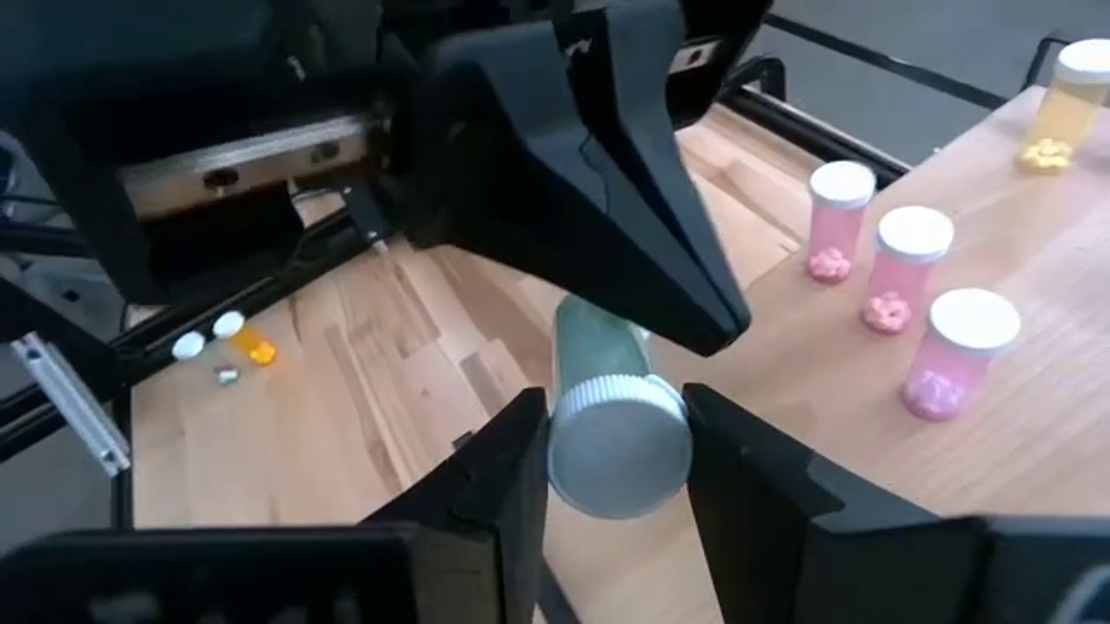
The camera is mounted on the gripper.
how wide would u say the blue-green bottle is
(in m)
Answer: 0.023 m
How far away from the viewer does the blue-green bottle sit?
A. 0.093 m
B. 0.022 m
C. 0.045 m
Answer: A. 0.093 m
